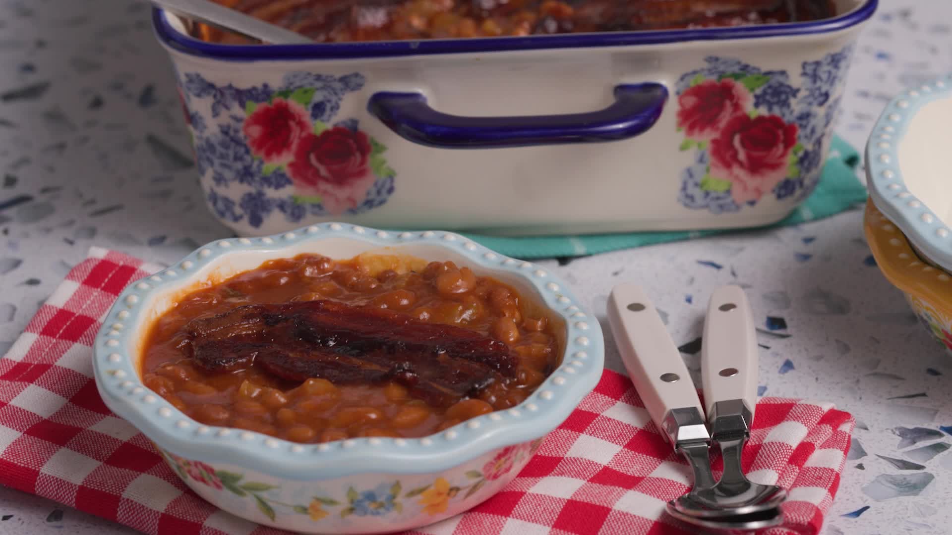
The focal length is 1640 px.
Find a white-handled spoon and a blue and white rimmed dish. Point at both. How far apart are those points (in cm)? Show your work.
White-handled spoon: pixel (731, 413), depth ≈ 58.3 cm
Blue and white rimmed dish: pixel (352, 462), depth ≈ 50.8 cm
Offset across the image ≈ 12.9 cm
Depth offset = 58.3 - 50.8 = 7.5 cm
Straight-line distance = √(offset across the image² + depth offset²) = √(12.9² + 7.5²) = 14.9 cm
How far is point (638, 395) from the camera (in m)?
0.61
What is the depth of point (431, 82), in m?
0.67
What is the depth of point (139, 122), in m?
0.85
